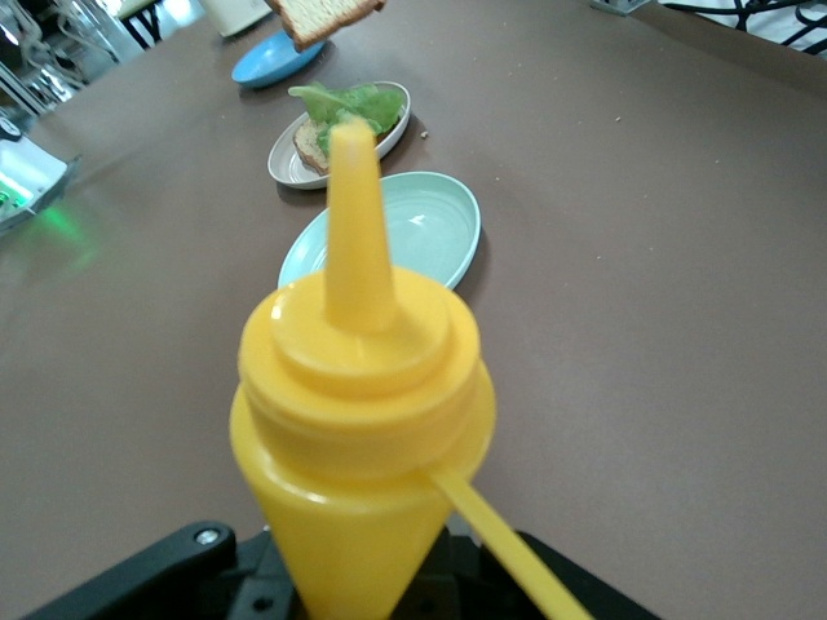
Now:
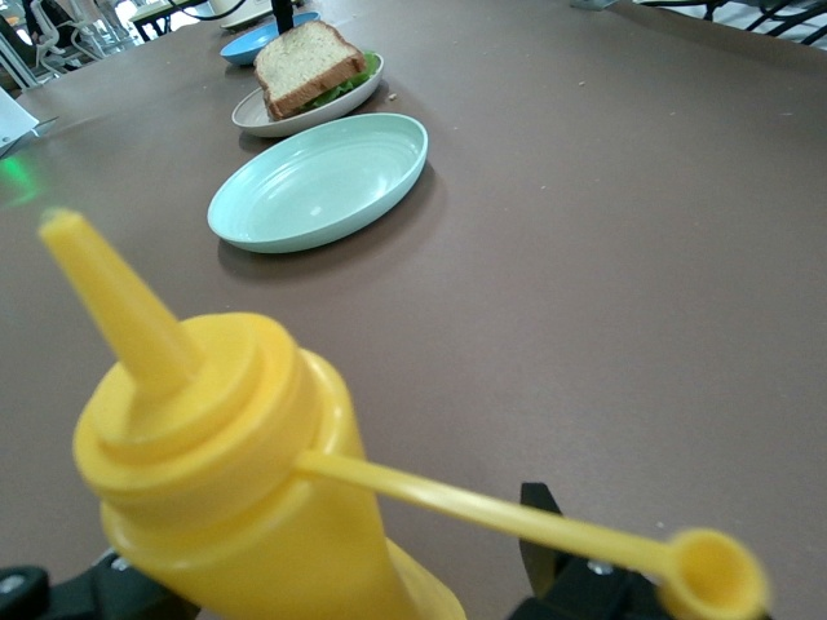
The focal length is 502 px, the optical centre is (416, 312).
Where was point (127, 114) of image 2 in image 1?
[152, 151]
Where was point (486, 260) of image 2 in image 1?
[557, 345]
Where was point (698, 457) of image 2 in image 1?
[782, 564]
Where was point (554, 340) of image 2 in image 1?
[635, 437]
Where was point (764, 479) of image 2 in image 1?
out of view
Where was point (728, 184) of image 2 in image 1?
[781, 254]
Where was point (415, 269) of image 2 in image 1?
[490, 354]
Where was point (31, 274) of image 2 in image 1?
[117, 353]
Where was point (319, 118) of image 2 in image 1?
hidden
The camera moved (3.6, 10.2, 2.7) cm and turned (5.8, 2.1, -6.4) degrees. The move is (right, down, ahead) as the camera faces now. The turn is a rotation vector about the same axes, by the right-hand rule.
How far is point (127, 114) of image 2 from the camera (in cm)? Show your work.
Same point in image 1: (152, 151)
Lens distortion: small
Corrected for the turn = (152, 151) rotated by (-5.8, -2.1, 6.4) degrees = (153, 174)
Shift in y = 174 - 114 = 60 px
Pixels from centre = 174 - 312 = -138 px
Depth = (focal length * move down - pixels from centre * move ahead) / shift = (502 * 10.2 - (-138) * 2.7) / 60 = (5120.4 - (-372.6)) / 60 = 5493 / 60 = 91.5 cm
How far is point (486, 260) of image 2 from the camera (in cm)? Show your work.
Same point in image 1: (557, 345)
Lens distortion: small
Corrected for the turn = (557, 345) rotated by (-5.8, -2.1, 6.4) degrees = (532, 411)
Shift in y = 411 - 260 = 151 px
Pixels from centre = 411 - 312 = 99 px
Depth = (focal length * move down - pixels from centre * move ahead) / shift = (502 * 10.2 - 99 * 2.7) / 151 = (5120.4 - 267.3) / 151 = 4853.1 / 151 = 32.1 cm
